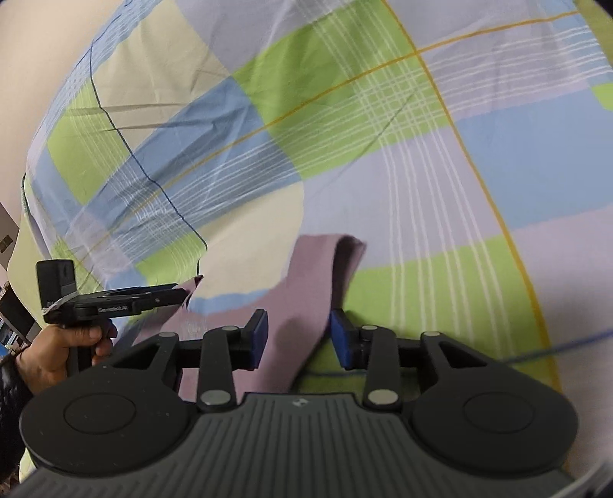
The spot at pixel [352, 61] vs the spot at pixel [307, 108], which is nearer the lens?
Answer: the spot at pixel [352, 61]
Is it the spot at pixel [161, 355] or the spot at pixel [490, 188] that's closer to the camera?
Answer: the spot at pixel [161, 355]
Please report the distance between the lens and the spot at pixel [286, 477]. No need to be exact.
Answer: 0.04 metres
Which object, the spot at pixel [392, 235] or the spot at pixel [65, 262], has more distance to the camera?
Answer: the spot at pixel [65, 262]
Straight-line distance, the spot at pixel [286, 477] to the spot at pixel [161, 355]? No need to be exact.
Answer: 0.05 metres
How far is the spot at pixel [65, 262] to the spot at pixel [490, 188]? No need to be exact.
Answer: 0.45 metres
